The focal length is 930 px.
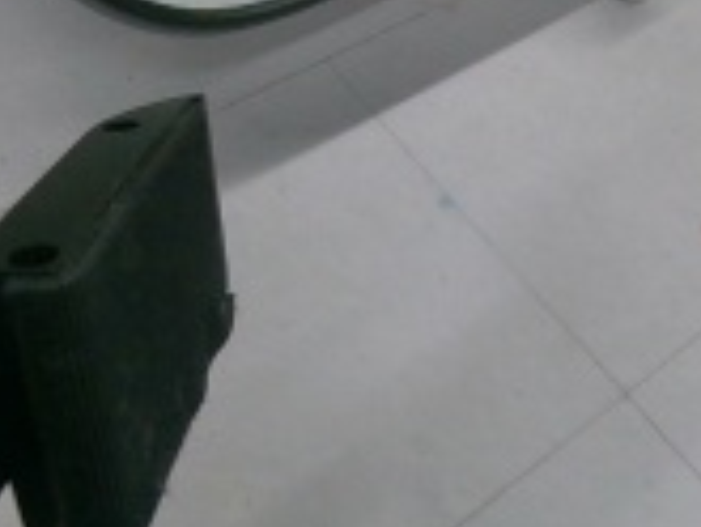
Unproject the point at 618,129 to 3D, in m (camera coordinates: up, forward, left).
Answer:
(0.028, 0.187, -0.056)

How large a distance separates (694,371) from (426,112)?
0.074 metres

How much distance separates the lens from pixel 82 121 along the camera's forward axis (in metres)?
0.185

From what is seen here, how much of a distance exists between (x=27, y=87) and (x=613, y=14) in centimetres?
12.5

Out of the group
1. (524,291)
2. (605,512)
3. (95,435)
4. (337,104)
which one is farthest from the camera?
(337,104)

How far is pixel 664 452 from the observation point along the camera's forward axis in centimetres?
15.1

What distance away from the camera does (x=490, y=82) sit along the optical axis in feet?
0.632

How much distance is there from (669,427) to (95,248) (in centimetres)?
10.9

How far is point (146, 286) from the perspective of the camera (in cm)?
9.0

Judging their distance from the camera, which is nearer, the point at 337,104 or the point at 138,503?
the point at 138,503

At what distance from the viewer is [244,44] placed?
196mm

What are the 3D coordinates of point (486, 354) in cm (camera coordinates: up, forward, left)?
(-1.6, 16.0, -2.4)

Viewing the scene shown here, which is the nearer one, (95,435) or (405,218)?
(95,435)

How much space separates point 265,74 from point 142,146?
99 mm

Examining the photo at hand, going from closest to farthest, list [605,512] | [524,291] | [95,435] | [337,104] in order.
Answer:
1. [95,435]
2. [605,512]
3. [524,291]
4. [337,104]

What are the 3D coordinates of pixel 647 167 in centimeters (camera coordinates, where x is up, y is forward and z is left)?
(2.0, 18.2, -6.1)

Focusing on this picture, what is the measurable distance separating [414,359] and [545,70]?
7.5cm

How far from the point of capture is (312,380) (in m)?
0.157

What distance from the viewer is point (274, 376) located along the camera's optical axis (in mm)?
158

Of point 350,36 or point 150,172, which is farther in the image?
point 350,36

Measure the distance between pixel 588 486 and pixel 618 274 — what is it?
0.138 ft

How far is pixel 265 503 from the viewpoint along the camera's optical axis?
146 millimetres

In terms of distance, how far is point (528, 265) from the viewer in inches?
6.68
